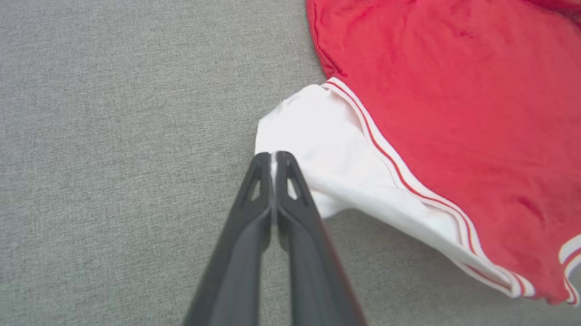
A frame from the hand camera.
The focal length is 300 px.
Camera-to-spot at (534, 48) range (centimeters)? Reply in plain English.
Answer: Its depth is about 27.3 cm.
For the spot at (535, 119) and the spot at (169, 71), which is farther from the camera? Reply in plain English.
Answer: The spot at (535, 119) sits farther back.
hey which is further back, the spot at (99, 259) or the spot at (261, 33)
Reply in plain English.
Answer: The spot at (261, 33) is the farther one.
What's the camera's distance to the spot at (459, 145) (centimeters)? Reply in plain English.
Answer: It's 21.9 cm away.
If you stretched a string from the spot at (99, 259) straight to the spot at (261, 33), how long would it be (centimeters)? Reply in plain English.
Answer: Roughly 18.7 cm in a straight line.
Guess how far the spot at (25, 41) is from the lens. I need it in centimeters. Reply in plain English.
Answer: Estimated at 18.7 cm.
